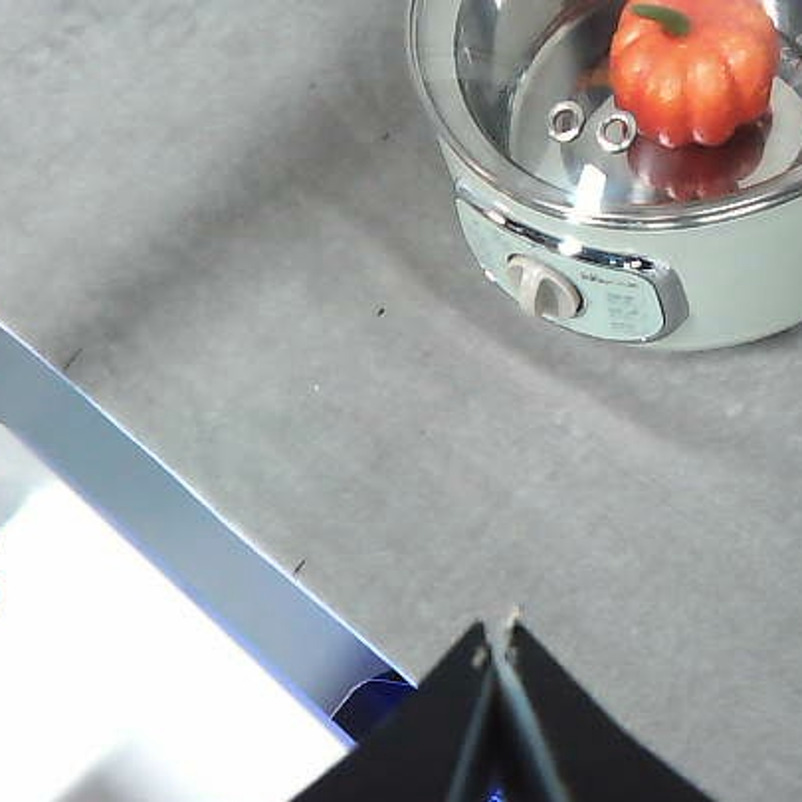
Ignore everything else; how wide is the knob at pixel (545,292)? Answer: Somewhere near 3.8 centimeters.
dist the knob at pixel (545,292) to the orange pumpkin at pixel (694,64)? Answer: They're about 12.3 centimeters apart.
